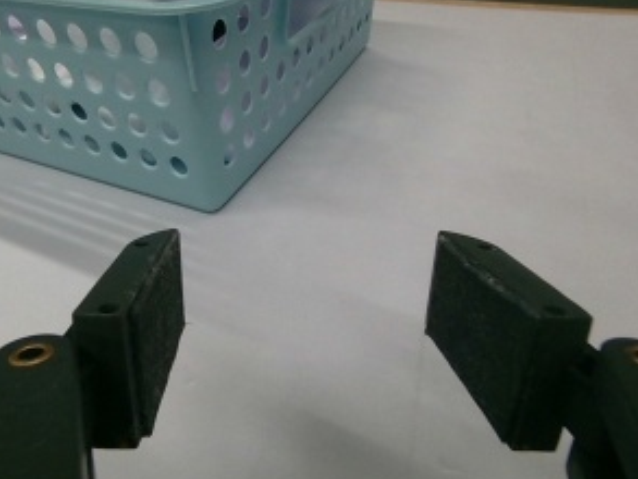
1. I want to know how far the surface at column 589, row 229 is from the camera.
19.2 centimeters
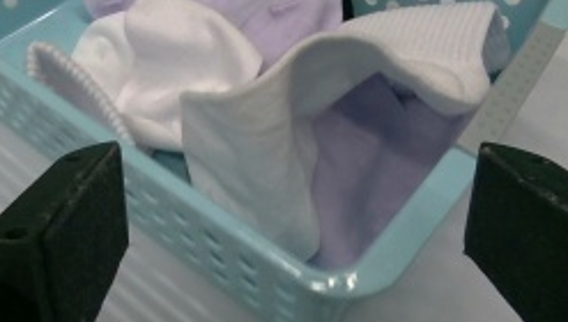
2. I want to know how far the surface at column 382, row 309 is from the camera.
21.4 centimeters
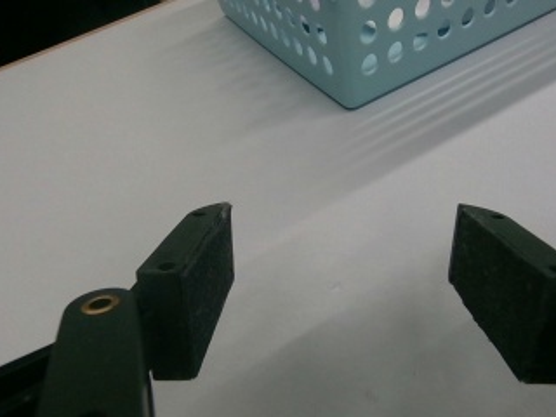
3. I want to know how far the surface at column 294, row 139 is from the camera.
19.0 centimeters
